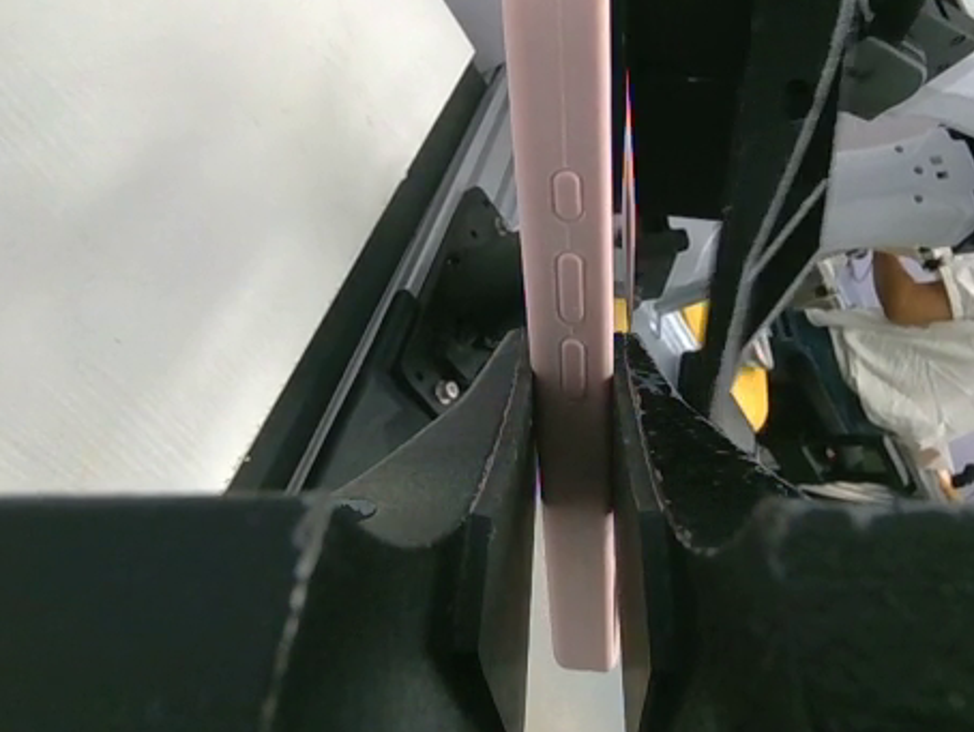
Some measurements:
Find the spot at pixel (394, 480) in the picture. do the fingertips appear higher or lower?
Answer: higher
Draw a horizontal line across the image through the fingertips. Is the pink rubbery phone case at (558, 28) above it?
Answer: yes
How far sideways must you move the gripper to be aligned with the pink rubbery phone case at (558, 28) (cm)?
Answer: left: 0.1 cm
